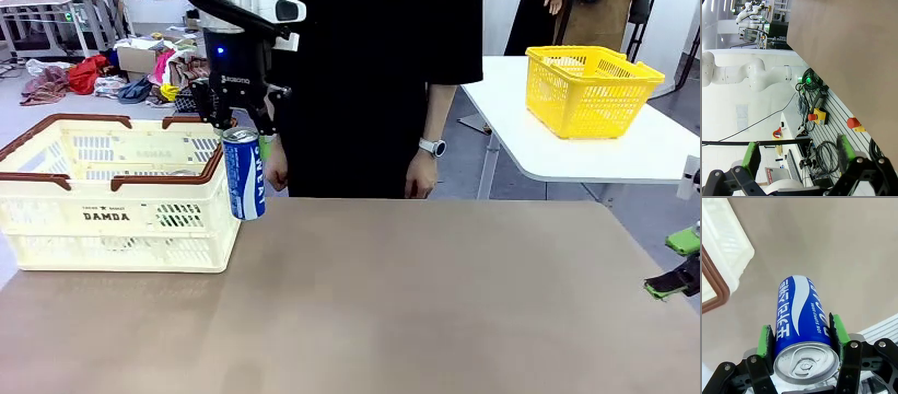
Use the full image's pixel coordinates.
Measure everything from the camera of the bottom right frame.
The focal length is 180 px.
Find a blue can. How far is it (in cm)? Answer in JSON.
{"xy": [801, 327], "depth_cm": 12.4}
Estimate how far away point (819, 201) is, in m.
0.353
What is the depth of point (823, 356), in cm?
11.7
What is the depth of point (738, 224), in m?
0.357
